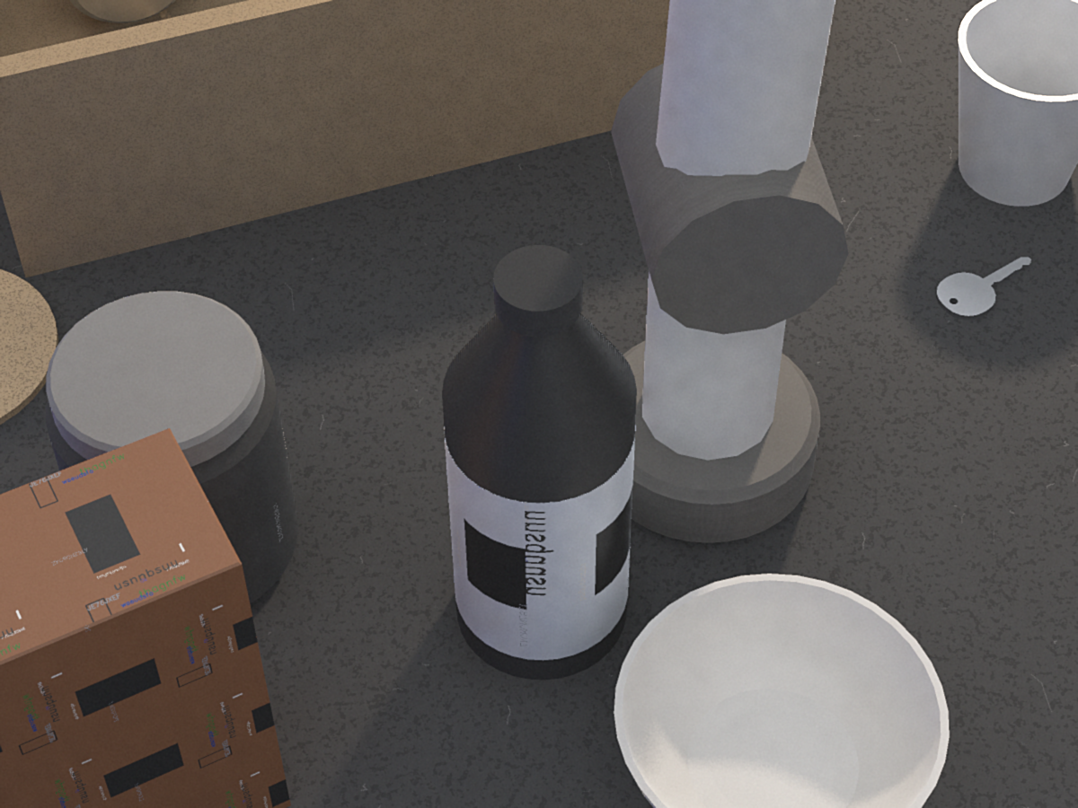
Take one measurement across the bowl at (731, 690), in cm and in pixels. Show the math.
Real size ≈ 12.2 cm
Edges: (615, 690), (942, 690)
Apparent size = 942 - 615 = 327 px
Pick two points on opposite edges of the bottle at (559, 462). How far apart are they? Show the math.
Real size ≈ 6.7 cm
Edges: (446, 462), (633, 462)
Apparent size = 633 - 446 = 187 px
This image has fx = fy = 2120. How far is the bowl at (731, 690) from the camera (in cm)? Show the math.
Depth = focal length × real size / apparent size = 2120 × 12.2 / 327 = 79.1 cm
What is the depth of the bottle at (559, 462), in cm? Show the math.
Depth = focal length × real size / apparent size = 2120 × 6.7 / 187 = 76.0 cm
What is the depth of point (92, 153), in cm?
93.7
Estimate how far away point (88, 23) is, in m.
1.086
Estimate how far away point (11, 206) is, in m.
0.943
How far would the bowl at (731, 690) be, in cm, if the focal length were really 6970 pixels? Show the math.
Depth = focal length × real size / apparent size = 6970 × 12.2 / 327 = 260.0 cm
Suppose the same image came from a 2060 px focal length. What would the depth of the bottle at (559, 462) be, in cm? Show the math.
Depth = focal length × real size / apparent size = 2060 × 6.7 / 187 = 73.8 cm
